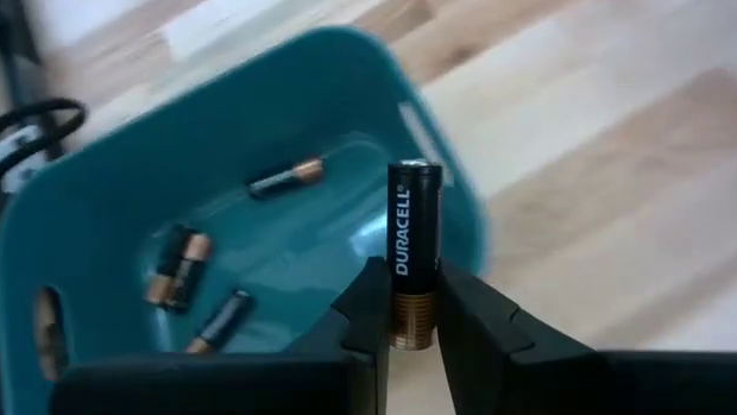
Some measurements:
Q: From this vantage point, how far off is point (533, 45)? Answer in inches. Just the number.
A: 10.0
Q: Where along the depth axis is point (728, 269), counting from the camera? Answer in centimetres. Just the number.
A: 19.8
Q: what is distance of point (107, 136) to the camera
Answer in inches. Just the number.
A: 7.7
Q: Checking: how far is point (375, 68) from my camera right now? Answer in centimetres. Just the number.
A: 20.0
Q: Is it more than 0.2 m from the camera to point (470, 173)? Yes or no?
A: Yes.
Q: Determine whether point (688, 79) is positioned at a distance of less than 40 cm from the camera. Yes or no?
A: Yes.
